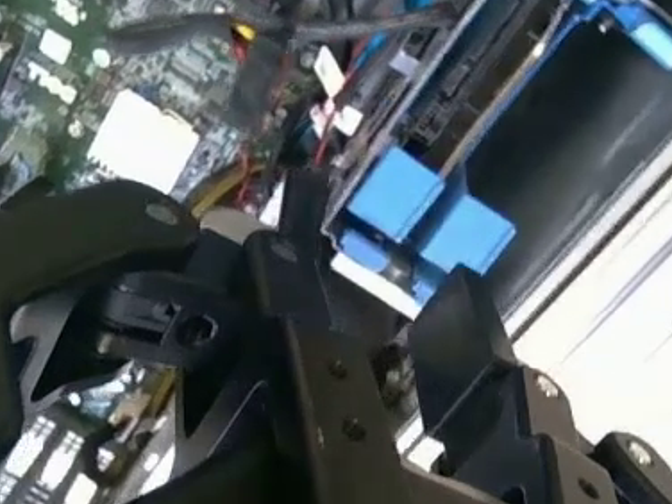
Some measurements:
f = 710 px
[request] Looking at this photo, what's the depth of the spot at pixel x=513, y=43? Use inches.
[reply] Estimated at 8.4 inches.
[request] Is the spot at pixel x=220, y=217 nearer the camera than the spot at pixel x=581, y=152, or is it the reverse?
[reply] The spot at pixel x=220, y=217 is closest.
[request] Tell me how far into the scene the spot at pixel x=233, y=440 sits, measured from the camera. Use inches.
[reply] 3.9 inches or so.
